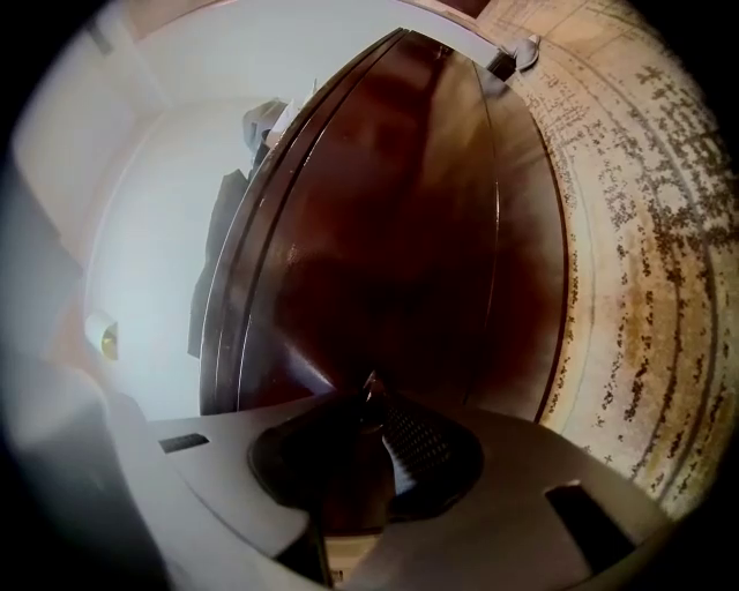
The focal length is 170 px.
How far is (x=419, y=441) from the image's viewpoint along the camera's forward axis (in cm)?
6.7

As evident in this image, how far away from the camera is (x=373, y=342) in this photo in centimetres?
12.4

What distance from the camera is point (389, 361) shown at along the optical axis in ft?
0.401

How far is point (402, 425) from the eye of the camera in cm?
8.1

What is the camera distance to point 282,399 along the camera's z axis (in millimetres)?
115

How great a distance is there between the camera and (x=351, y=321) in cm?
12.5

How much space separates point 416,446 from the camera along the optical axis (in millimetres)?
70

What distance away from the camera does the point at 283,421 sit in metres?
0.064
